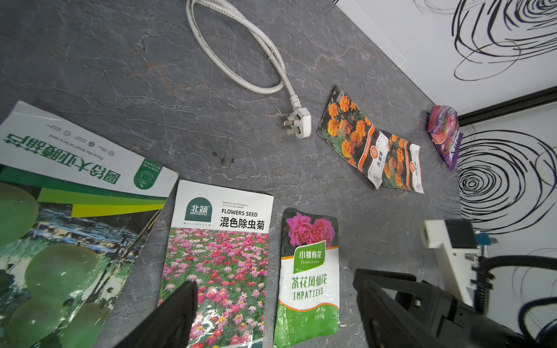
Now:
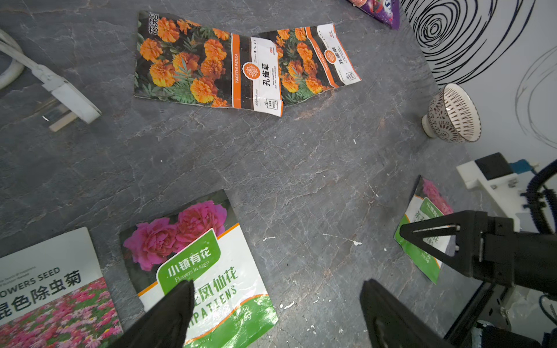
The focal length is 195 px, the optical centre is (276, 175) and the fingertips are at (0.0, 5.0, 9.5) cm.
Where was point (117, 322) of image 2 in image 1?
[267, 268]
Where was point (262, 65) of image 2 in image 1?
[379, 152]
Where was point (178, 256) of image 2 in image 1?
[307, 247]
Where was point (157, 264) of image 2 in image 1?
[297, 244]
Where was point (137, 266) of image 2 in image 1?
[289, 239]
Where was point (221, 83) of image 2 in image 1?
[357, 150]
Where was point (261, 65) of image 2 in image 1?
[379, 151]
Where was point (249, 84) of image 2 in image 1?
[370, 159]
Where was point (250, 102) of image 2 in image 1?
[366, 171]
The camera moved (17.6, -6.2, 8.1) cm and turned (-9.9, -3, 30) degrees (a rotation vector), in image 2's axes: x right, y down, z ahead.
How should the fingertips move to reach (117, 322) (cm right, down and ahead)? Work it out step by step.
Same point in image 1: (267, 268)
Lens distortion: small
With the camera's turn undone = (267, 268) rotated by (9.9, 3, -30) degrees = (314, 221)
Parallax in x = 314 - 117 = 197 px
Pixels from centre = 314 - 276 = 38 px
Depth = (focal length · move right - pixels from centre · move ahead) / parallax = (195 · 17.6 - 38 · 8.1) / 197 = (3432 - 307.8) / 197 = 3124.2 / 197 = 15.9 cm
Right of the camera ≈ -13.0 cm
Down from the camera ≈ 11.2 cm
Offset = (right, down, depth) - fingertips = (-13.0, 11.2, 15.9) - (0.0, 5.0, 9.5) = (-13.0, 6.2, 6.4) cm
Between the fingers? no
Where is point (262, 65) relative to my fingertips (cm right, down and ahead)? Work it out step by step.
Same point in image 1: (379, 152)
Lens distortion: small
With the camera's turn undone = (379, 152) rotated by (9.9, 3, -30) degrees = (362, 61)
Parallax in x = 362 - 262 = 100 px
Pixels from centre = 362 - 276 = 86 px
Depth = (focal length · move right - pixels from centre · move ahead) / parallax = (195 · 17.6 - 86 · 8.1) / 100 = (3432 - 696.6) / 100 = 2735.4 / 100 = 27.4 cm
Right of the camera ≈ -2.0 cm
Down from the camera ≈ -14.6 cm
Offset = (right, down, depth) - fingertips = (-2.0, -14.6, 27.4) - (0.0, 5.0, 9.5) = (-2.0, -19.6, 17.9) cm
Between the fingers? no
